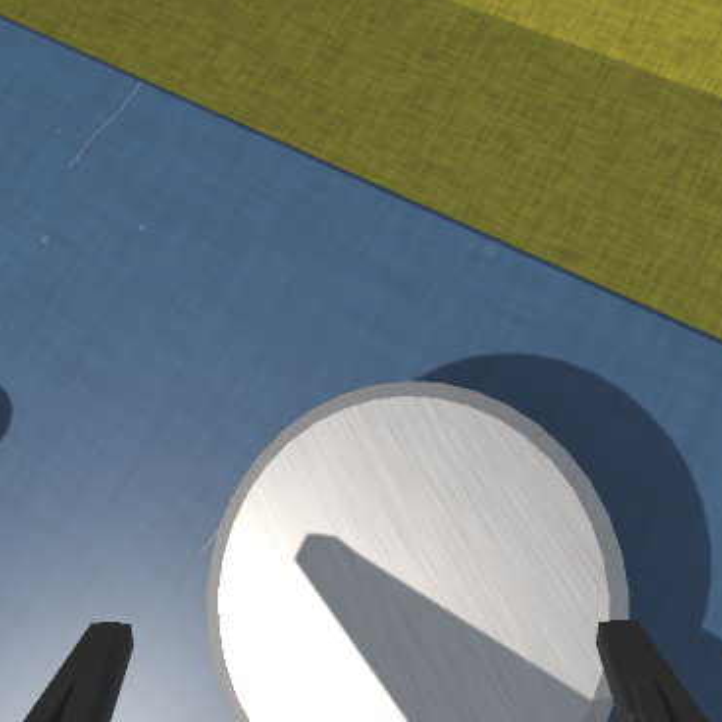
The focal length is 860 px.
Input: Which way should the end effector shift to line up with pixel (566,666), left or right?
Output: Right, no doubt.
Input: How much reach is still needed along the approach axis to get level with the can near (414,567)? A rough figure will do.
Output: 3 centimetres along the approach axis.
